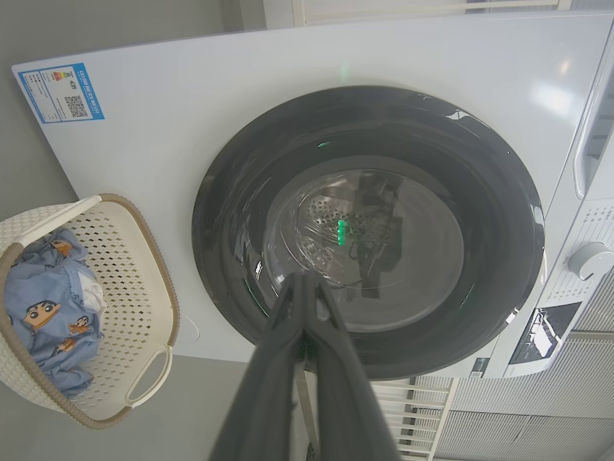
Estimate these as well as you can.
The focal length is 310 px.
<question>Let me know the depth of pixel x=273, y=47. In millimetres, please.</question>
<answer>Around 314 millimetres.</answer>
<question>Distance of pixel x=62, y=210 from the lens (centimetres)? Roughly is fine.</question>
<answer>Looks like 34 centimetres.</answer>
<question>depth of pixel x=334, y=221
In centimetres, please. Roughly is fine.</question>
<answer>Its depth is about 47 centimetres.</answer>
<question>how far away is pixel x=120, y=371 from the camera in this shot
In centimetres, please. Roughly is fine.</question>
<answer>It's about 47 centimetres away.</answer>
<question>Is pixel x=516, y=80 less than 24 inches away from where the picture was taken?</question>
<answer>yes</answer>
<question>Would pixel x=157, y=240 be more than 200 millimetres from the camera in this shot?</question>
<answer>yes</answer>
